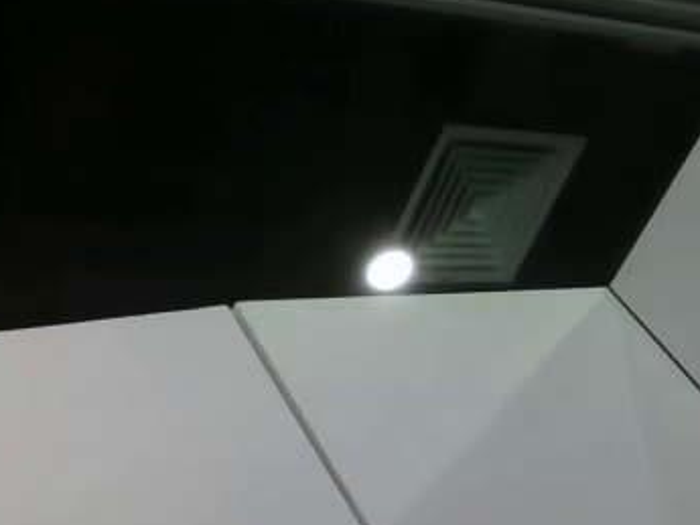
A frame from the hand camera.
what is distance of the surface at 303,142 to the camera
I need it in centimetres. 224.4 centimetres.
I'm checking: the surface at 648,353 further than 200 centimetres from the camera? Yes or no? No.
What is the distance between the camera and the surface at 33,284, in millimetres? 2174 millimetres.
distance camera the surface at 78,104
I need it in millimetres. 1950 millimetres.
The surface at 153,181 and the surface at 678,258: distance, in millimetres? 1285 millimetres.
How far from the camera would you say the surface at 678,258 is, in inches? 40.0 inches.
